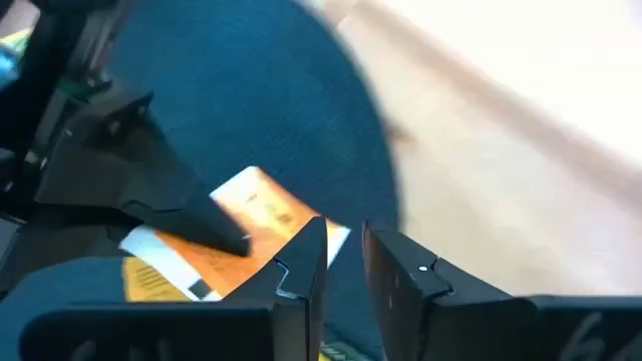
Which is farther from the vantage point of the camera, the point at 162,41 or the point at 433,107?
the point at 162,41

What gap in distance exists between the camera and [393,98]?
0.558 ft

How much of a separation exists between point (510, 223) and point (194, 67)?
20.8cm

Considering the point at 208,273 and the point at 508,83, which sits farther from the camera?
the point at 508,83

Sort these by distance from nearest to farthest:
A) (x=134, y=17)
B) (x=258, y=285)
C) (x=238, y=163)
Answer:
(x=258, y=285) → (x=238, y=163) → (x=134, y=17)

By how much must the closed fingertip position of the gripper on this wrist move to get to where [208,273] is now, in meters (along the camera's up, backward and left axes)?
(-0.019, -0.020, 0.055)

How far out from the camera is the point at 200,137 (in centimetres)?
20.9

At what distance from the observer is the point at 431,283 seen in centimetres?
6.4

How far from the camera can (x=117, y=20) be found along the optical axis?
11.0cm

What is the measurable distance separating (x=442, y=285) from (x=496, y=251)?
99 mm

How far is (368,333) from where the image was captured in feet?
0.51

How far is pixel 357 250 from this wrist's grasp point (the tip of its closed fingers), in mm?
59

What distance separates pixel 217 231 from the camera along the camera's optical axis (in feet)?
0.43

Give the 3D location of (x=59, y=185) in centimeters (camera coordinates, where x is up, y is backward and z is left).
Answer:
(-0.2, -10.5, 8.5)

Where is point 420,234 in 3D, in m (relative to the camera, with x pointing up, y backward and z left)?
(-0.027, -0.156, -0.049)

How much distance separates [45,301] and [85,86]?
0.22 m

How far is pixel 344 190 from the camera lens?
0.561ft

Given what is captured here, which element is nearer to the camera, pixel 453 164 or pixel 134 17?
pixel 453 164

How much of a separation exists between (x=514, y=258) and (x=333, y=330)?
9.1 cm

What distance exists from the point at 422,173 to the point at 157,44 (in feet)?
0.68

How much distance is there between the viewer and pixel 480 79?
156 mm

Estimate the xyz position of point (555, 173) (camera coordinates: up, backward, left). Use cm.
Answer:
(0.2, -14.0, -10.3)

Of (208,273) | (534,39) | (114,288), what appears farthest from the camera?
(114,288)

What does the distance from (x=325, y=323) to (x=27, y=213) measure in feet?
0.43

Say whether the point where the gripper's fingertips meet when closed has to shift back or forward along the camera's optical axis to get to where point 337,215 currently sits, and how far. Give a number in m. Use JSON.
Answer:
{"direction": "forward", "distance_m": 0.061}

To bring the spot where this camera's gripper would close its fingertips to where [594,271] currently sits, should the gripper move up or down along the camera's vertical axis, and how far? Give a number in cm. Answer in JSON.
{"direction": "down", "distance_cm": 2.0}

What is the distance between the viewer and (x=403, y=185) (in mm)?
162
